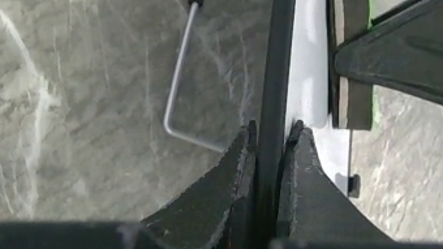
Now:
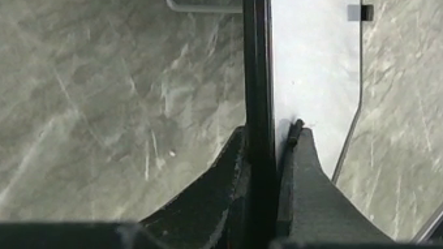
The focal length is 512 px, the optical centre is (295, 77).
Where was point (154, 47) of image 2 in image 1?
hidden
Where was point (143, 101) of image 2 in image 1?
out of view
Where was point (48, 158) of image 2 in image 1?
out of view
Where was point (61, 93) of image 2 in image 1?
out of view
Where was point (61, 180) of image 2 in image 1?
out of view
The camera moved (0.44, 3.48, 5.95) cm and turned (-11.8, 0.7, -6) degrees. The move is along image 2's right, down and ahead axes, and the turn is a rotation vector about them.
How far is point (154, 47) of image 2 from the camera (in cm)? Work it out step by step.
Match in image 1: hidden, so can't triangulate
Depth by eye ≈ 30.6 cm
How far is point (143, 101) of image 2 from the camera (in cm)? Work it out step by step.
Match in image 1: out of view, so can't triangulate
Depth by eye ≈ 30.6 cm
